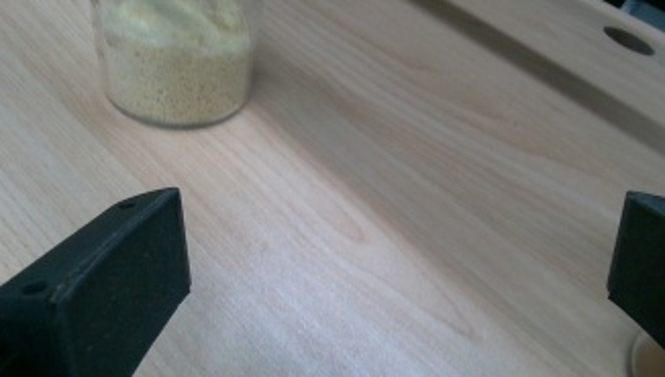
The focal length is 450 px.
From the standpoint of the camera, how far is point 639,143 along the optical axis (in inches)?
10.14

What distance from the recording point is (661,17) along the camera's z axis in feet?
4.81

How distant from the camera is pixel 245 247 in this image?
146 mm

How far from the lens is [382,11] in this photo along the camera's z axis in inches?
11.60

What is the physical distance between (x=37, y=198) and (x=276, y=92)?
0.10 m

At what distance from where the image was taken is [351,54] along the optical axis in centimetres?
24.6

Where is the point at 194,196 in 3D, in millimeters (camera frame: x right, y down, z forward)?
(-47, 3, 155)

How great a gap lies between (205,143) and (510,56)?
22.4 cm

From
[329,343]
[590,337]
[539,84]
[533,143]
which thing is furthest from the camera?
[539,84]

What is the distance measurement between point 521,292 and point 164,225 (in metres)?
0.13

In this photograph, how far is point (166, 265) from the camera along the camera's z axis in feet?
0.27

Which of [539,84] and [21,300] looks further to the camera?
[539,84]

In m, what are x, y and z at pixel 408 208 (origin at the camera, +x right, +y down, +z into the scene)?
(0.030, 0.008, 0.174)

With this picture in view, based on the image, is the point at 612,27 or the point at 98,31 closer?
the point at 98,31

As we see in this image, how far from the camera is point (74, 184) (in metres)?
0.15

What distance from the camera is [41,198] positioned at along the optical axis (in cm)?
14.2

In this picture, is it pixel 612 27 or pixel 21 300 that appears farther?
pixel 612 27

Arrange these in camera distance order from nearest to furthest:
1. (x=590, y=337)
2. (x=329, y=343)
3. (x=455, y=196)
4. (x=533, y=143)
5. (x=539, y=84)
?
1. (x=329, y=343)
2. (x=590, y=337)
3. (x=455, y=196)
4. (x=533, y=143)
5. (x=539, y=84)

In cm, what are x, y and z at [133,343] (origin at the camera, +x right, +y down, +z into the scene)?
(-3.2, 2.5, 7.3)

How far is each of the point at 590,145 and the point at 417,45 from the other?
118 mm

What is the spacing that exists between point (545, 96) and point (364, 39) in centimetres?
11.9

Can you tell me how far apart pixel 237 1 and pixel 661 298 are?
145mm

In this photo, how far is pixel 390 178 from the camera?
7.25 inches
